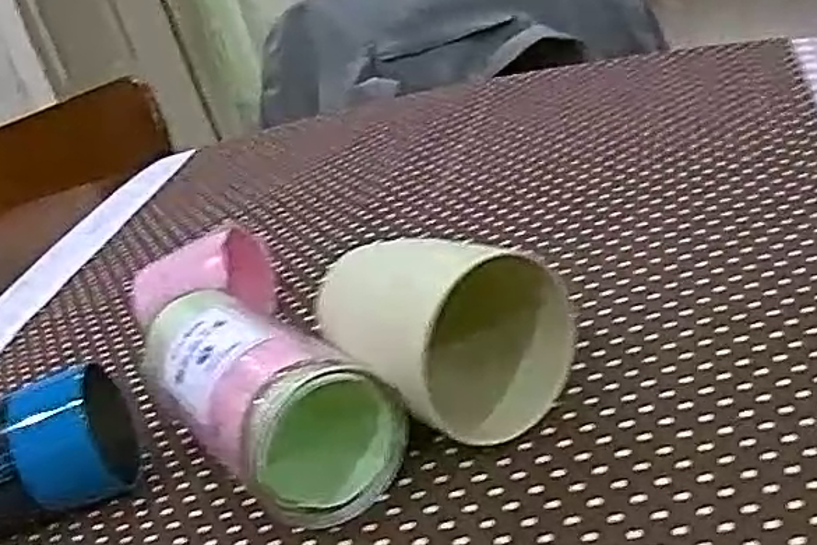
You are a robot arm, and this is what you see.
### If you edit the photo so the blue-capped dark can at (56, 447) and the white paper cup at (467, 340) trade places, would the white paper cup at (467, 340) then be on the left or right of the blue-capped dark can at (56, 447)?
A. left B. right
A

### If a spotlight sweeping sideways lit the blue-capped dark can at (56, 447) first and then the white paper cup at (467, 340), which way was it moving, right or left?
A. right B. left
A

